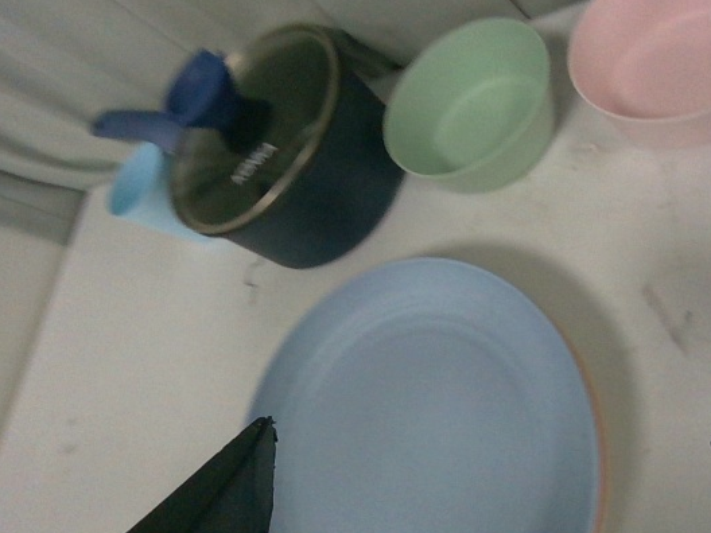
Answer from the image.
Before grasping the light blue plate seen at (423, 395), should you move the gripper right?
No
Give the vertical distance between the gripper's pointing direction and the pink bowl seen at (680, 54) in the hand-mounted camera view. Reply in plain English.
You need 4 cm up.
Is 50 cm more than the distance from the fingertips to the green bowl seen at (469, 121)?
Yes
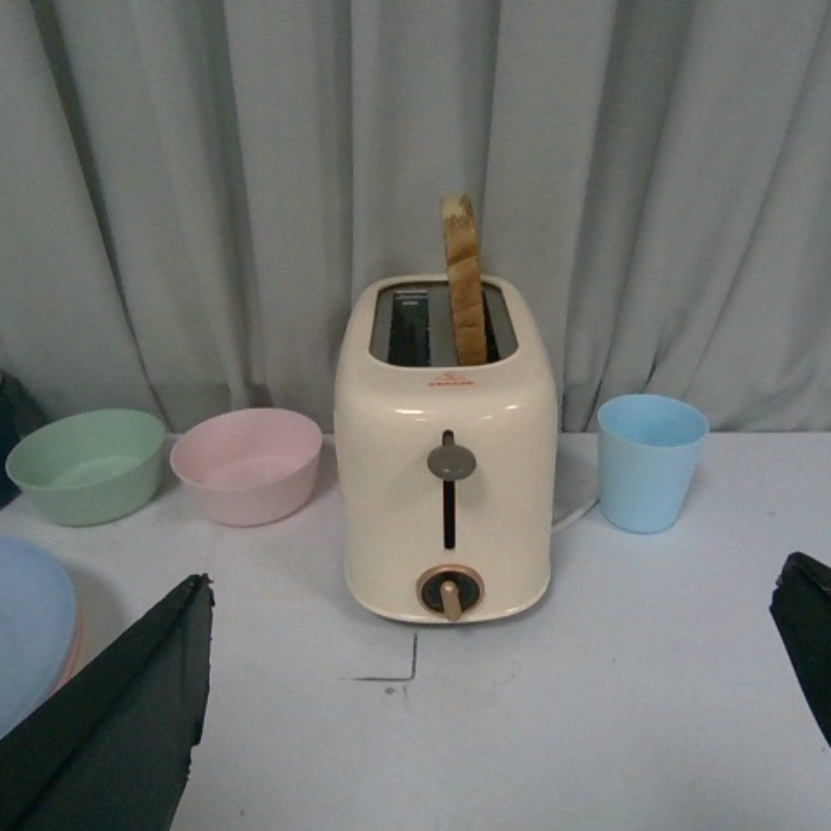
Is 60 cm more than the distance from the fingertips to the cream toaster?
Yes
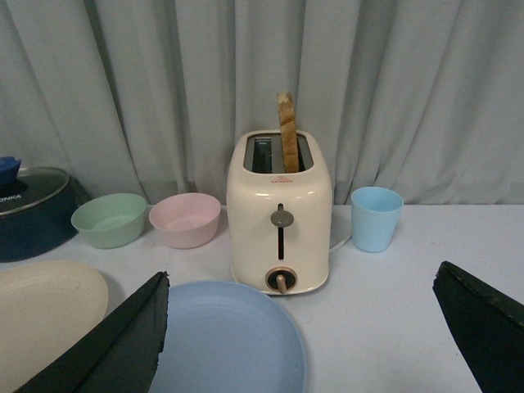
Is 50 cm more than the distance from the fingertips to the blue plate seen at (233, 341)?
Yes
